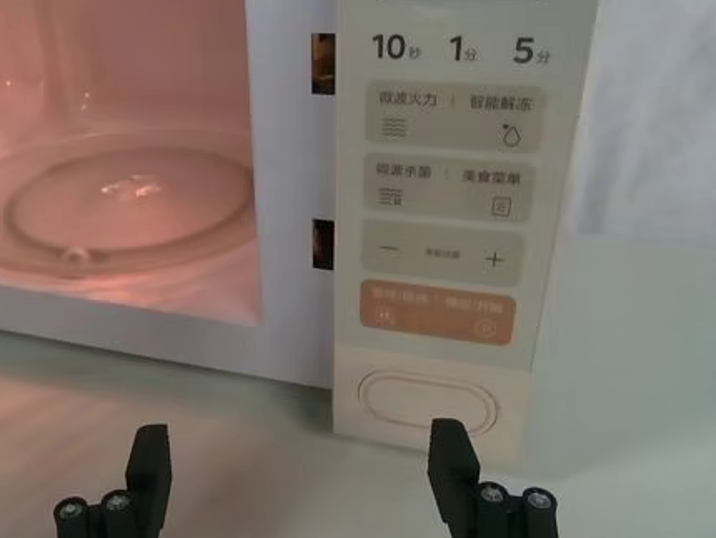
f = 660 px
**Question:** camera to the cream oval button at [400, 398] distance pls
Roughly is fine.
**Answer:** The cream oval button at [400, 398] sits 0.28 m from the camera.

**Question:** Next: overall length of the cream oval button at [400, 398]. Roughly is fine.
**Answer:** In real life, the cream oval button at [400, 398] is about 0.06 m long.

